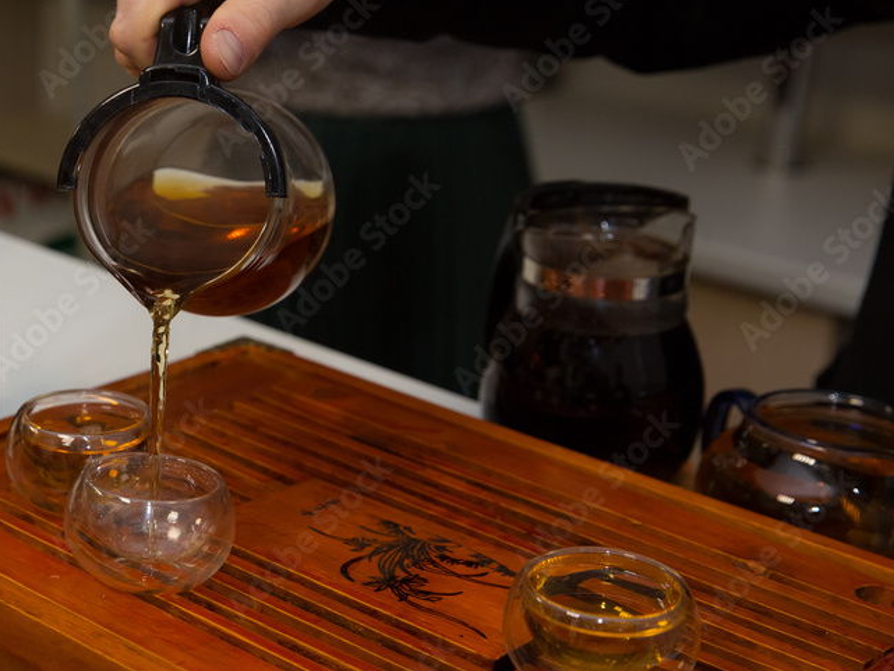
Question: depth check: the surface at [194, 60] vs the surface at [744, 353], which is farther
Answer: Between the surface at [194, 60] and the surface at [744, 353], the greater distance from the camera belongs to the surface at [744, 353].

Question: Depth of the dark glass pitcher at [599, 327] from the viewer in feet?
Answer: From where the picture was taken, the dark glass pitcher at [599, 327] is about 4.1 ft away.

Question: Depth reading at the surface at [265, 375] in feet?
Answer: In this image, the depth of the surface at [265, 375] is roughly 4.3 ft.

